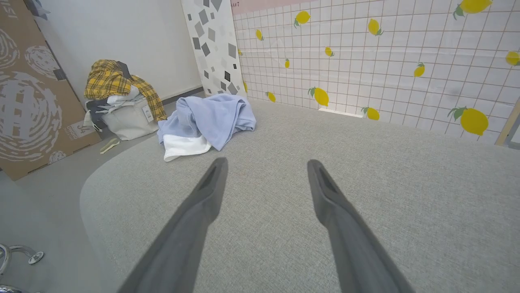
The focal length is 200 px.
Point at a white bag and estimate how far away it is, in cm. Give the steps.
Pixel: (127, 122)
Edges: (124, 106), (135, 138)
Apparent size = √((135 - 124)² + (138 - 106)²) = 34 px
Physical size ≈ 23.5 cm
Depth = focal length · physical size / apparent size = 200 · 23.5 / 34 = 138.2 cm
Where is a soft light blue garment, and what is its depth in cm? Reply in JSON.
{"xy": [213, 116], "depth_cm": 41.5}
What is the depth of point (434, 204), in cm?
22.4
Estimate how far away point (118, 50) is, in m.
1.596
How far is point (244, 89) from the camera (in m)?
1.400
